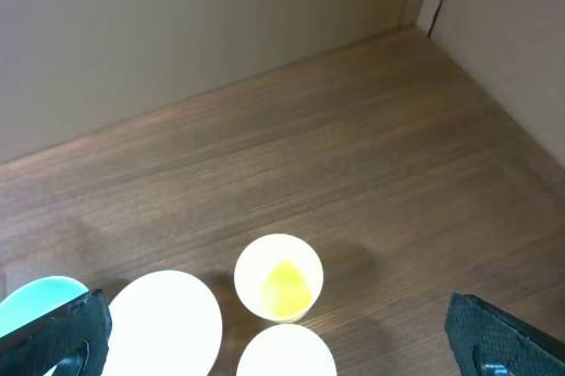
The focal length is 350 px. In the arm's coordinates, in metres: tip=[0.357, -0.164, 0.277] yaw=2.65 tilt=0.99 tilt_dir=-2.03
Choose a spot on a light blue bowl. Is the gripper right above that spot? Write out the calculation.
Light blue bowl: pixel (47, 292)
Spot straight below the gripper: (301, 373)
Offset right in the picture ≈ -0.264 m
Offset up in the picture ≈ 0.069 m
Picture right, in the arm's axes = (cos(yaw), sin(yaw)) = (cos(2.65), sin(2.65)) = (-0.882, 0.472)
Picture up, in the arm's axes = (-sin(yaw), cos(yaw)) = (-0.472, -0.882)
Move = offset right * picture right + offset up * picture up = -0.264 * (-0.882, 0.472) + 0.069 * (-0.472, -0.882) = (0.200, -0.185) m
Target = tip + move = (0.357, -0.164) + (0.200, -0.185) = (0.557, -0.349) m
Distance to move = sqrt(0.200^2 + (-0.185)^2) = 0.272 m
Lined up (within 0.02 m)? 0.272 >= 0.02, so no
